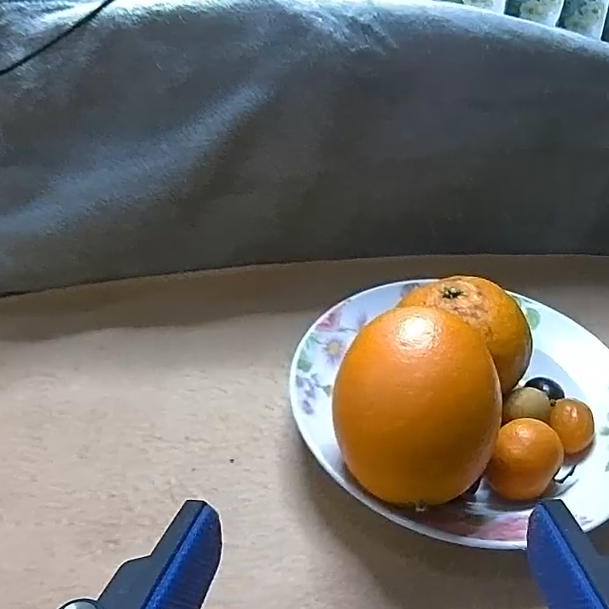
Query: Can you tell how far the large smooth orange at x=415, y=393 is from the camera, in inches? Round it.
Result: 7 in or so.
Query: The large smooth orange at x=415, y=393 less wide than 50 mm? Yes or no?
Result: No
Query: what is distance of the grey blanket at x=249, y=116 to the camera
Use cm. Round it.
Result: Estimated at 26 cm.
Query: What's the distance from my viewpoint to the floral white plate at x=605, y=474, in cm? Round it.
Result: The camera is 22 cm from the floral white plate at x=605, y=474.
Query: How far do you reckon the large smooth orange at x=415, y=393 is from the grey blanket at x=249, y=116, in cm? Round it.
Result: Around 18 cm, point to point.
